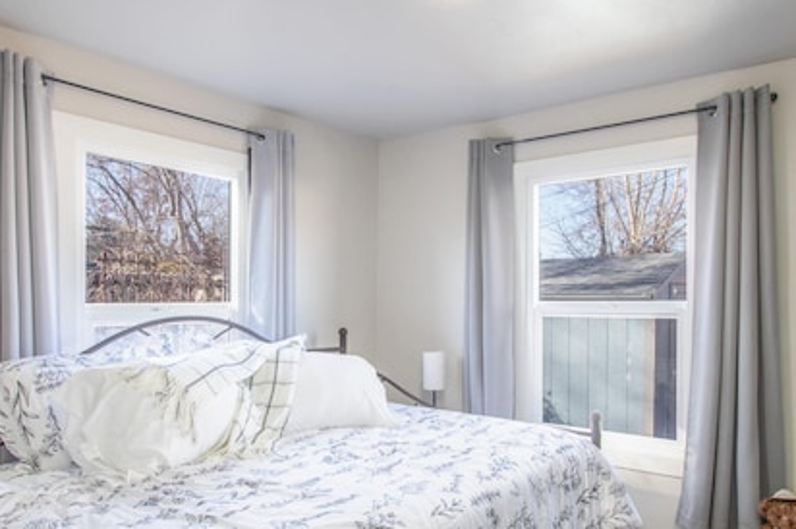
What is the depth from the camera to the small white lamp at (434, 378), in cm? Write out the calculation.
Edges: (433, 350), (433, 406)
Real size across the line of sight ≈ 33.7 cm
Apparent size = 406 − 350 = 56 px
Focal length ≈ 580 px
Depth = focal length × real size ÷ apparent size = 580 × 33.7 ÷ 56 = 349.0 cm
